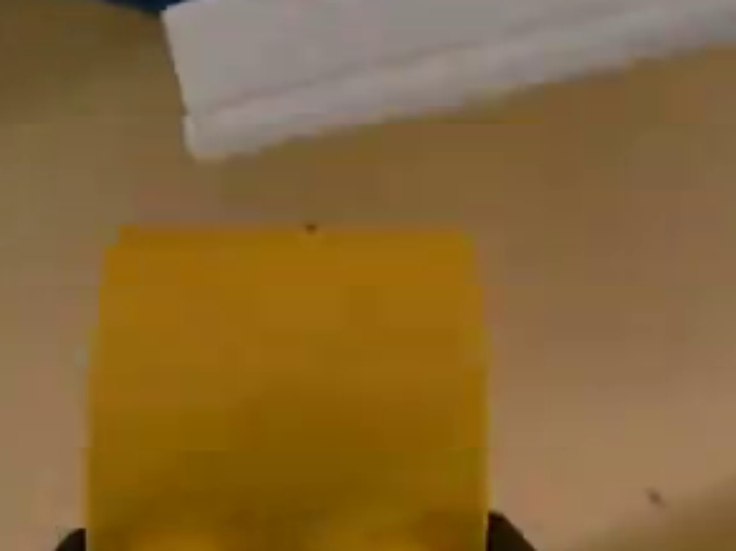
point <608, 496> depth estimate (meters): 0.149
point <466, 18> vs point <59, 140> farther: point <59, 140>
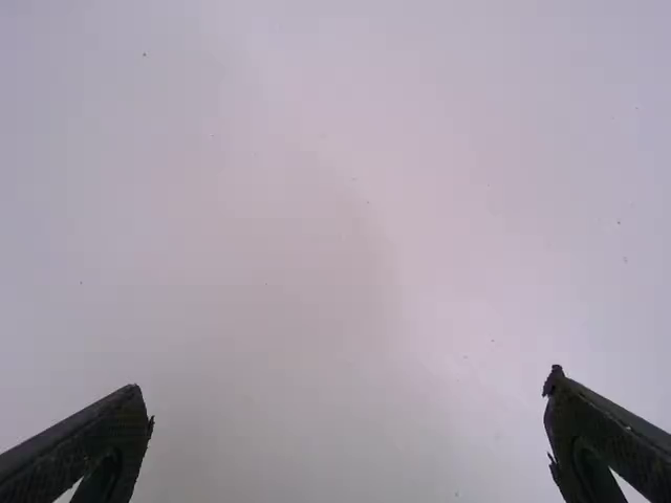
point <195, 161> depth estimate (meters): 0.199
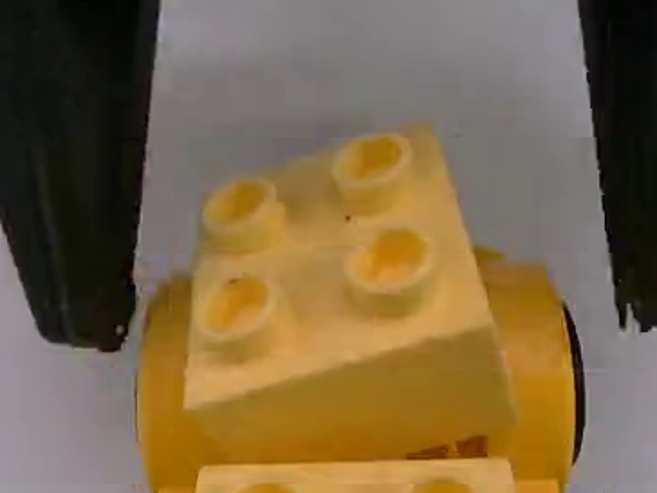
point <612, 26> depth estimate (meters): 0.097
